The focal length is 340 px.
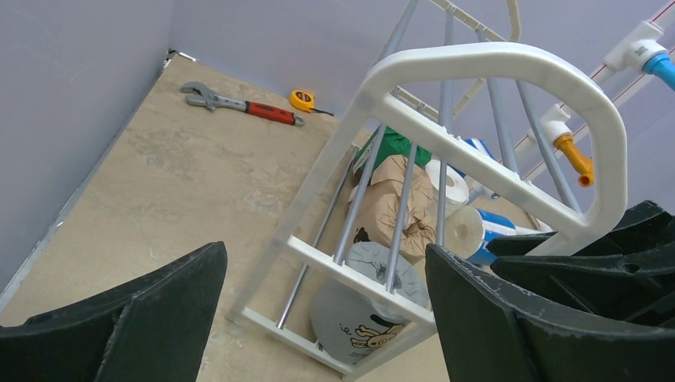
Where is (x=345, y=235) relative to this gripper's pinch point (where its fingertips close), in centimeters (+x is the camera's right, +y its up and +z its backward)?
(1.1, -1.9, -19.7)

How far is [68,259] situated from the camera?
0.391 m

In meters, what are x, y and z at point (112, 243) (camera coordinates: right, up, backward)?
(-0.286, -0.063, -0.425)

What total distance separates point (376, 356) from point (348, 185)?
1.226ft

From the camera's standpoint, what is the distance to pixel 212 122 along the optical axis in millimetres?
640

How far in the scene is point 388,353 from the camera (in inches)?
14.92

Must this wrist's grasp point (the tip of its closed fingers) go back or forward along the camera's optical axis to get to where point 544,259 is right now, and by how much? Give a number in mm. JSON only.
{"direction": "forward", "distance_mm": 91}

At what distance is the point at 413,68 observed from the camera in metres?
0.186

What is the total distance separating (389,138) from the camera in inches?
24.32

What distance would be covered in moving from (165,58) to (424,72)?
0.720 m

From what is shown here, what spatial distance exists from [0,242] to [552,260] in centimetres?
51.0

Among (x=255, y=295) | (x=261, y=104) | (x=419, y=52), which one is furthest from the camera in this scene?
(x=261, y=104)

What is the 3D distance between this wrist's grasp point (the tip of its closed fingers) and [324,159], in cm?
10.0

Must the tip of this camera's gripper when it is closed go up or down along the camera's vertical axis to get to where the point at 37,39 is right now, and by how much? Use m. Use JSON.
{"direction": "up", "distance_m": 0.164}

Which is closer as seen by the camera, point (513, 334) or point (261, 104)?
point (513, 334)

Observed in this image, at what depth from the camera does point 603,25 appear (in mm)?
728

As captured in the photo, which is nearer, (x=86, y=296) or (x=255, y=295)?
(x=86, y=296)

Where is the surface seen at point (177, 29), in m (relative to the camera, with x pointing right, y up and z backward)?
(-0.343, 0.342, -0.712)

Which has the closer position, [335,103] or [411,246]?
[411,246]

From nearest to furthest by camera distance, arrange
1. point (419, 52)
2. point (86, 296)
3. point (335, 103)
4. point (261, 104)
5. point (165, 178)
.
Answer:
point (419, 52) → point (86, 296) → point (165, 178) → point (261, 104) → point (335, 103)

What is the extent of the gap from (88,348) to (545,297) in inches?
10.55

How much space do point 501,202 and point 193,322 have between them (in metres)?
0.983

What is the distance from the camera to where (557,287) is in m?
0.238

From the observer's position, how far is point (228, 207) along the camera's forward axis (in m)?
0.537

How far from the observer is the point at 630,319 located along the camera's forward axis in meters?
0.223

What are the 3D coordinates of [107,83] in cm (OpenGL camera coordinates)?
(-33.2, 15.5, -48.2)

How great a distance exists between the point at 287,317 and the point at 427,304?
0.190 metres
